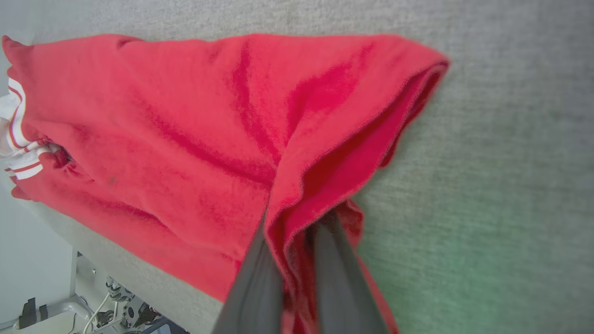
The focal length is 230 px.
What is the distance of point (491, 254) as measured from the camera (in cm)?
7.4

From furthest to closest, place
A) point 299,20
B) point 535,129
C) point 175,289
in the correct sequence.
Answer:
point 175,289, point 299,20, point 535,129

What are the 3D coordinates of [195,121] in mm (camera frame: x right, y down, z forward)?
(-53, -22, 120)

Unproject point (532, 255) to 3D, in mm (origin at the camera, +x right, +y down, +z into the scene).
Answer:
(78, 30, 69)

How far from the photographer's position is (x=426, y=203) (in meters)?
0.082

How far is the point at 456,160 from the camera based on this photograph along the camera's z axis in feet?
0.253

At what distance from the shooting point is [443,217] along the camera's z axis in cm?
8.0

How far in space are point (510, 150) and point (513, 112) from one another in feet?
0.041

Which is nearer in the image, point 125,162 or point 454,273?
point 454,273

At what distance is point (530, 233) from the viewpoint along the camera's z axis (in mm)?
69

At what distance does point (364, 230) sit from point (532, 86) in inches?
2.90

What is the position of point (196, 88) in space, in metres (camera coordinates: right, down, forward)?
(-0.050, -0.038, 0.114)

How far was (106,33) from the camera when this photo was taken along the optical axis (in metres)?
0.168

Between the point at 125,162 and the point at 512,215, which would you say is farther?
the point at 125,162

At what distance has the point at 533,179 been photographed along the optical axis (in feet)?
0.225

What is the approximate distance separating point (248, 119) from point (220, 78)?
0.97 inches

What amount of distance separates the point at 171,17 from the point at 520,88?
0.564 ft

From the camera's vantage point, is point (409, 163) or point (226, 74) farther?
point (226, 74)

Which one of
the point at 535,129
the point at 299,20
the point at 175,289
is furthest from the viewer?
the point at 175,289

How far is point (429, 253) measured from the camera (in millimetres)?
82

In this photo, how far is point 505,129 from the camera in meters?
0.071

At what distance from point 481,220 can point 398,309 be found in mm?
46
